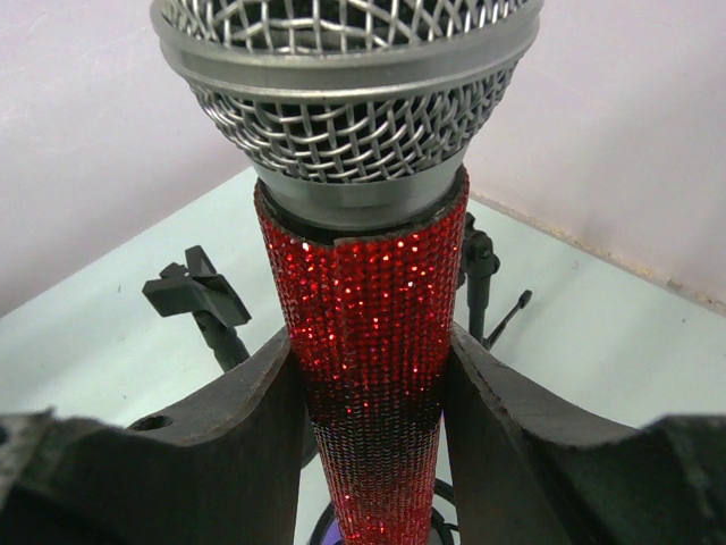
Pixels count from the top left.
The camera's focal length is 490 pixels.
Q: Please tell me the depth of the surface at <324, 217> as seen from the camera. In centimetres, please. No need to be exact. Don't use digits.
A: Eight centimetres
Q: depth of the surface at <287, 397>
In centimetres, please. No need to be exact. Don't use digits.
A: Eleven centimetres
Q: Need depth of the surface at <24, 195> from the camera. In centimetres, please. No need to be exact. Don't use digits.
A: Sixty-seven centimetres
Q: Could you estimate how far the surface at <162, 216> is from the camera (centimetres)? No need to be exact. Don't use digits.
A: Eighty-three centimetres
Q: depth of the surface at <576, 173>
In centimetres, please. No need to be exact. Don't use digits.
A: Fifty-seven centimetres
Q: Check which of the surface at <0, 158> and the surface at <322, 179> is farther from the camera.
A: The surface at <0, 158>
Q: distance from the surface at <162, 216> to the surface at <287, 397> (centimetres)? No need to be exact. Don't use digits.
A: Eighty centimetres
